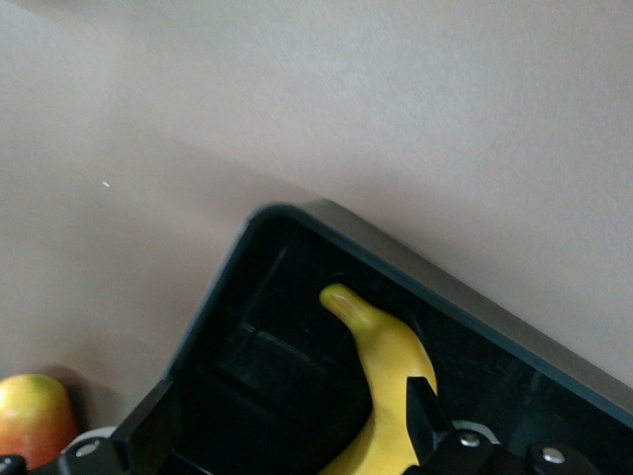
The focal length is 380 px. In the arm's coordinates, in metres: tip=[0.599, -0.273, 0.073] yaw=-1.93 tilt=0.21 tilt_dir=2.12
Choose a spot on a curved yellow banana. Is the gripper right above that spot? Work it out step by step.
Curved yellow banana: at (392, 353)
Going straight down, the gripper lands at: (318, 312)
Gap right in the image ≈ 0.044 m
Gap up in the image ≈ -0.005 m
Image right, in the arm's axes = (cos(yaw), sin(yaw)) = (cos(-1.93), sin(-1.93)) = (-0.352, -0.936)
Image up, in the arm's axes = (-sin(yaw), cos(yaw)) = (0.936, -0.352)
Move = gap right × image right + gap up × image up = 0.044 × (-0.352, -0.936) + (-0.005) × (0.936, -0.352) = (-0.020, -0.039) m
Target = tip + move = (0.599, -0.273) + (-0.020, -0.039) = (0.579, -0.312) m
Length of the move = √((-0.020)² + (-0.039)²) = 0.044 m
Lined up (within 0.02 m)? 0.044 ≥ 0.02, so no
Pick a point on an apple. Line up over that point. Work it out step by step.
Apple: at (38, 423)
Going straight down, the gripper lands at: (318, 312)
Gap right in the image ≈ -0.178 m
Gap up in the image ≈ -0.069 m
Image right, in the arm's axes = (cos(yaw), sin(yaw)) = (cos(-1.93), sin(-1.93)) = (-0.352, -0.936)
Image up, in the arm's axes = (-sin(yaw), cos(yaw)) = (0.936, -0.352)
Move = gap right × image right + gap up × image up = -0.178 × (-0.352, -0.936) + (-0.069) × (0.936, -0.352) = (-0.002, 0.191) m
Target = tip + move = (0.599, -0.273) + (-0.002, 0.191) = (0.597, -0.082) m
Length of the move = √((-0.002)² + 0.191²) = 0.191 m
Lined up already (within 0.02 m)? 0.191 ≥ 0.02, so no
